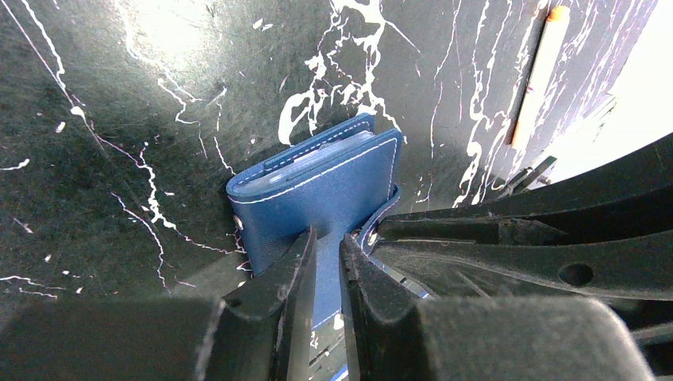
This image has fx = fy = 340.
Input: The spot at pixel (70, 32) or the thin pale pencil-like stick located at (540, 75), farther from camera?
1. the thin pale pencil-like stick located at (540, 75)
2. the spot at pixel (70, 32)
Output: 1. the thin pale pencil-like stick located at (540, 75)
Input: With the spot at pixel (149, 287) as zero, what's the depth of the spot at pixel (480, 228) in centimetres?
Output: 2.2 centimeters
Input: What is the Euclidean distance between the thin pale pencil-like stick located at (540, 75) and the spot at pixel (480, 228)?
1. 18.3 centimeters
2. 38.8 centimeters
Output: 1. 18.3 centimeters
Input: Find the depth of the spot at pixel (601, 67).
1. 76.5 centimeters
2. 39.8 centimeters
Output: 2. 39.8 centimeters
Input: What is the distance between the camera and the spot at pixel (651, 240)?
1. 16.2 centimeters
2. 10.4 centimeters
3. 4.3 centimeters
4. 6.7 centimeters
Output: 2. 10.4 centimeters
